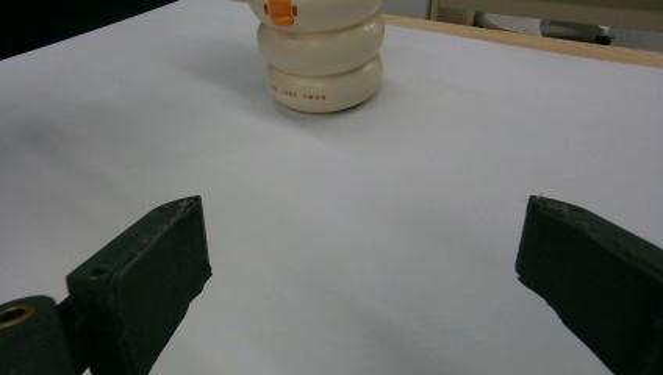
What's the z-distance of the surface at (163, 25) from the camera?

48.4 cm.

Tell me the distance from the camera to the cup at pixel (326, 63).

24.9 cm.

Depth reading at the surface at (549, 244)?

8.1 cm.

